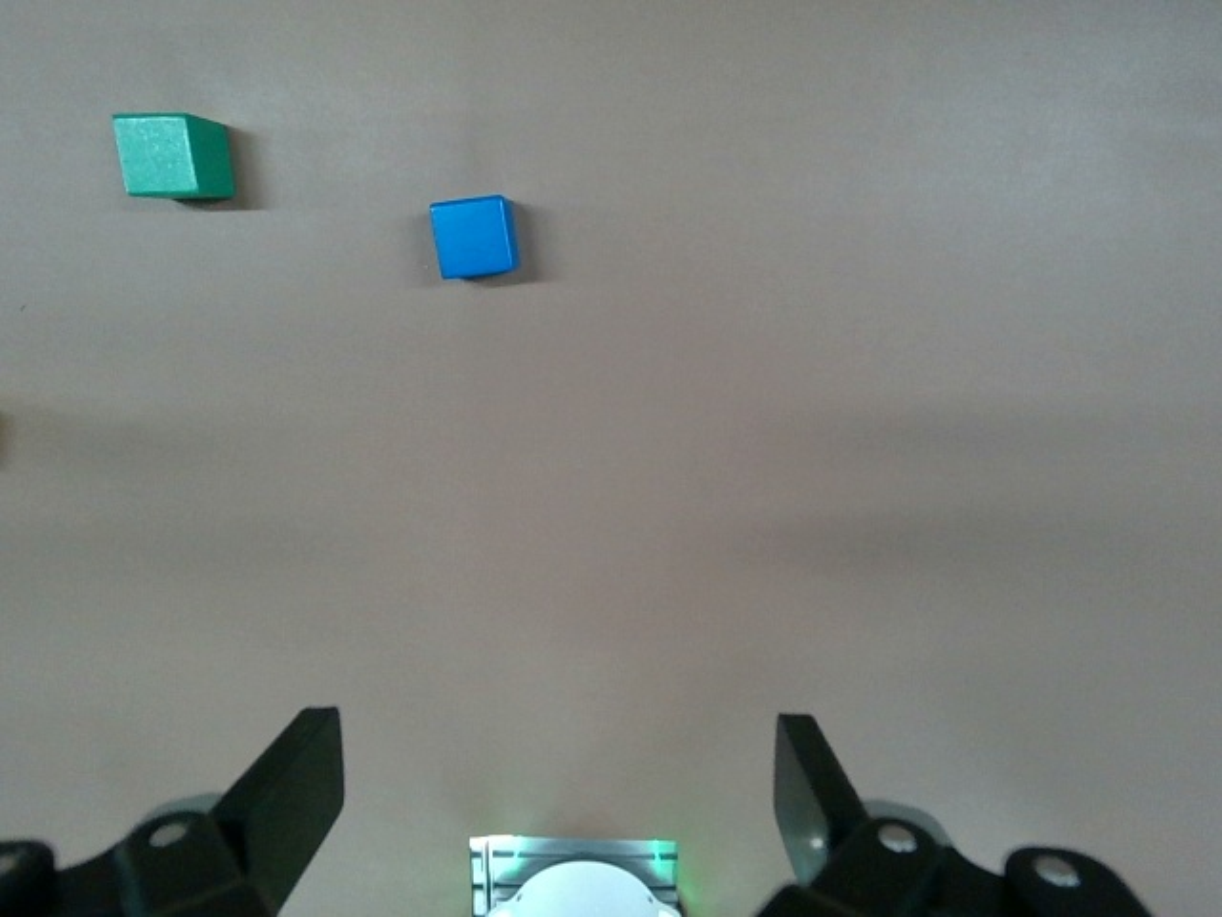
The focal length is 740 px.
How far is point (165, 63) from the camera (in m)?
0.503
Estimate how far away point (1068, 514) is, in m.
0.599
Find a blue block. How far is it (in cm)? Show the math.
Position in the image: (472, 230)
Edge pixels: (436, 242), (514, 232)
Size in the image = √((514 - 436)² + (242 - 232)²) = 79 px
Real size ≈ 5.3 cm
Depth = focal length × real size / size in the image = 740 × 5.3 / 79 = 49.6 cm
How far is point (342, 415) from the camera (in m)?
0.574
